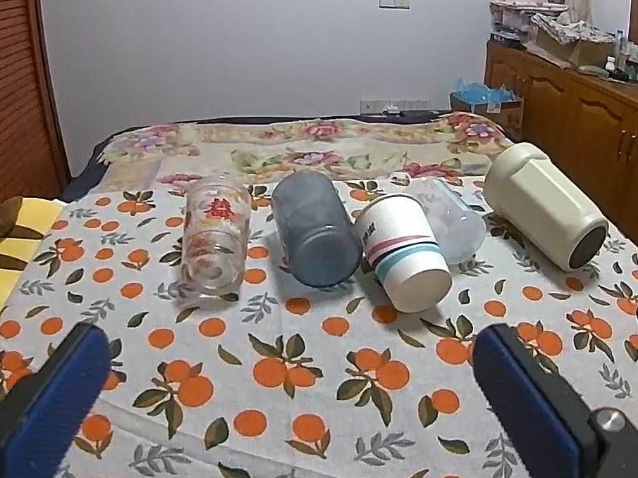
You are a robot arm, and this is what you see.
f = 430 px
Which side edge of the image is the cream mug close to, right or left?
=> right
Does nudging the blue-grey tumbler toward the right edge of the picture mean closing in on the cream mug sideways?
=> yes
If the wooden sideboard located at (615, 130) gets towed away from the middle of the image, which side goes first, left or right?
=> right
